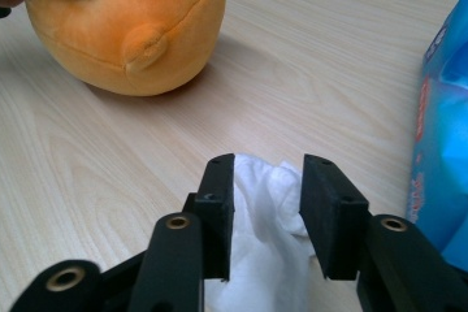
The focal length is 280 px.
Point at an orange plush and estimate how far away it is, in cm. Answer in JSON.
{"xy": [131, 44], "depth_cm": 17.6}
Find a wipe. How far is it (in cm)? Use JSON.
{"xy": [462, 209], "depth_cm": 10.5}
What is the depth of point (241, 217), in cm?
15.0
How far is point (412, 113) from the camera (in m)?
0.20
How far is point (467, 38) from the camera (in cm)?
15.9
